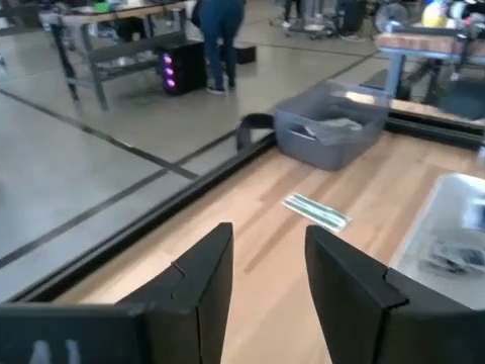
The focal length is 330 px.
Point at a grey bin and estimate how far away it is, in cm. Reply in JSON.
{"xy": [334, 100], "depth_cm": 66.1}
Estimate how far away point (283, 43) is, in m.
5.28
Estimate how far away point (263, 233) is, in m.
0.41
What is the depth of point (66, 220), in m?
1.85
